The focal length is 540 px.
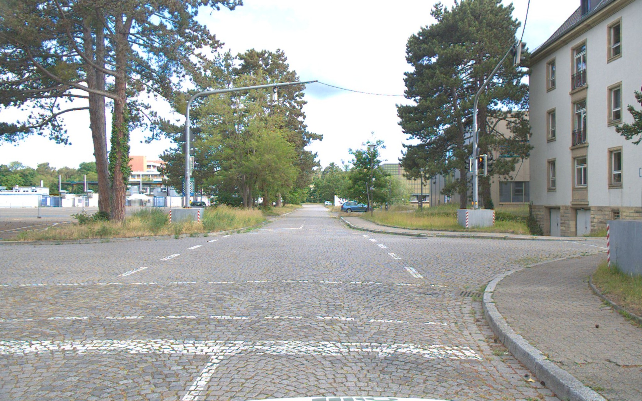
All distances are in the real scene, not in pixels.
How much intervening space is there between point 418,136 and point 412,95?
3.40 meters

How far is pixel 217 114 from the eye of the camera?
5807 centimetres

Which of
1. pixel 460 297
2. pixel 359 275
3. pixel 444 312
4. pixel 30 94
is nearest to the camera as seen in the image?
pixel 444 312

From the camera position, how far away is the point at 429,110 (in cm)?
4102

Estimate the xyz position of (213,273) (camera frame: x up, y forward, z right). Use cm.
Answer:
(-152, 1122, -234)

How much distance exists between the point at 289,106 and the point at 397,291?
60894 mm

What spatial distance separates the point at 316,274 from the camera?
11.0 meters

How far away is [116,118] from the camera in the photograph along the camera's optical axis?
25380 millimetres

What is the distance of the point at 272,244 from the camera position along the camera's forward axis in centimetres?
1853

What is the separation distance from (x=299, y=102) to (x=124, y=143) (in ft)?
150

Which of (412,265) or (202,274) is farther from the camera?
(412,265)

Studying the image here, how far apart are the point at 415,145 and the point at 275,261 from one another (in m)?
32.3

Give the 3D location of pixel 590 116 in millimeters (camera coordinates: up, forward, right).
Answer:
(4796, 33634, 16481)

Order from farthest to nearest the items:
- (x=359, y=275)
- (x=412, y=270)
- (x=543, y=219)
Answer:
(x=543, y=219)
(x=412, y=270)
(x=359, y=275)

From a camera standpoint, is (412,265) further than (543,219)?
No

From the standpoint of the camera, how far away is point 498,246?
1751 centimetres

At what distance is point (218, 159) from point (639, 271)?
5038 centimetres

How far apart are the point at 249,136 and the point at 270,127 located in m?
3.71

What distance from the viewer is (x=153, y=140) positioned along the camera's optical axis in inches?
1287

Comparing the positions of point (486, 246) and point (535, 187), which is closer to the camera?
point (486, 246)

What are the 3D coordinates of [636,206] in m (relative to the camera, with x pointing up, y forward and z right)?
(-0.48, 28.85, 16.56)

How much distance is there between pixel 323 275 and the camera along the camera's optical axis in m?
10.9

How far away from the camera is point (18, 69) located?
845 inches
